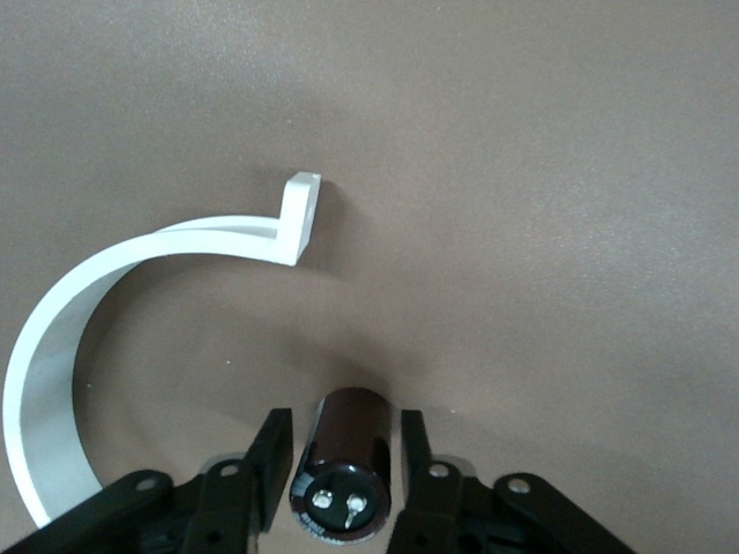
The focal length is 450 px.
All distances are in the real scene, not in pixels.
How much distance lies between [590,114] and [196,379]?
0.16 meters

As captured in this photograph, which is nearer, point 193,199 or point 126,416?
point 193,199

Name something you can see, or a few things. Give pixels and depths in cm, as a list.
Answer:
- capacitor (346, 461): 12.3 cm
- white curved clip (68, 300): 13.9 cm

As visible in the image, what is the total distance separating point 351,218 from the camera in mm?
151

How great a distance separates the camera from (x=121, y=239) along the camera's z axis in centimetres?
15.8

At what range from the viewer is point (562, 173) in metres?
0.14

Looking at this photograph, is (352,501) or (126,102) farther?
(126,102)

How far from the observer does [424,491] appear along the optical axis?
0.354 ft

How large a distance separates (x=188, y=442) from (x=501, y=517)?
124 mm

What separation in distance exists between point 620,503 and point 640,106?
14.4 centimetres

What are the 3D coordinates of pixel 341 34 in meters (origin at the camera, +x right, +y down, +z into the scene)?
(-0.010, -0.077, 0.139)

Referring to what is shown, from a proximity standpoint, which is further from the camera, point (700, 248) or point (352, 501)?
point (700, 248)

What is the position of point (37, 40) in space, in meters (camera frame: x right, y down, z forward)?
(-0.109, -0.078, 0.145)

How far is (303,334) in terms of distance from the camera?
161 mm

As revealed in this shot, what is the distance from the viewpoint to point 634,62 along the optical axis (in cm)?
13.6

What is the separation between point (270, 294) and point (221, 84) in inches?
2.81

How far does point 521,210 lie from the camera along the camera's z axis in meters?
0.15

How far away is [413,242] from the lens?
152 mm
